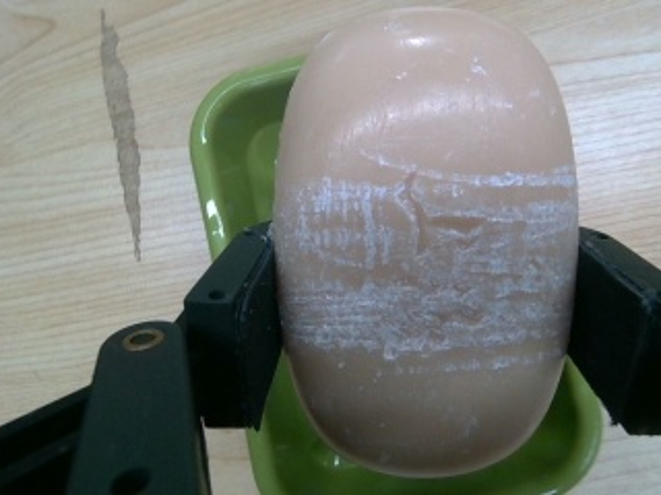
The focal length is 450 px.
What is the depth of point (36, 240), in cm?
16.6
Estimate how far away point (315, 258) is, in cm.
7.5
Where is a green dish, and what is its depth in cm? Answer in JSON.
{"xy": [298, 467], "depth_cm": 13.1}
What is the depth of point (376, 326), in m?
0.076
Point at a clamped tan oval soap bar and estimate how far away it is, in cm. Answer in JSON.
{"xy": [426, 203], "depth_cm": 7.1}
